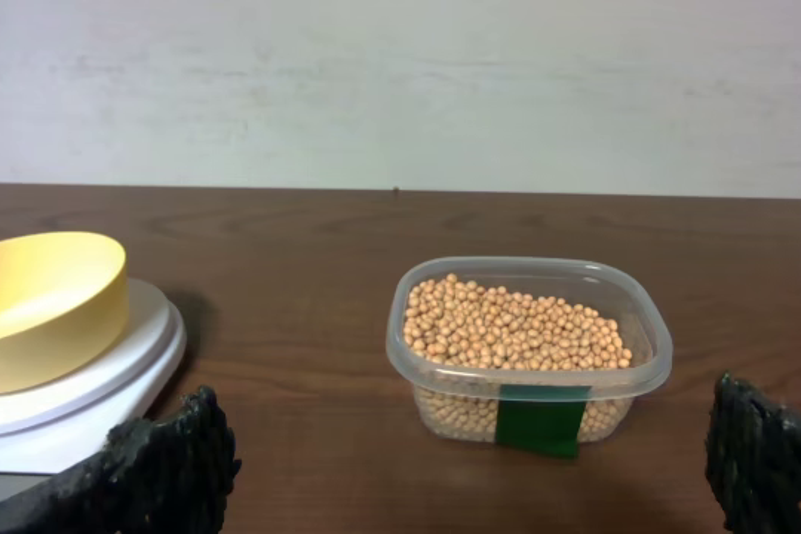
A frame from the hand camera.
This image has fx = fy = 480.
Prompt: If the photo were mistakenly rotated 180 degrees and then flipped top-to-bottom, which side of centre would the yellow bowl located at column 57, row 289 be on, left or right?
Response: right

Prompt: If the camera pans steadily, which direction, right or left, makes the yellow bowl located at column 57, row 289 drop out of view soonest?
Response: right

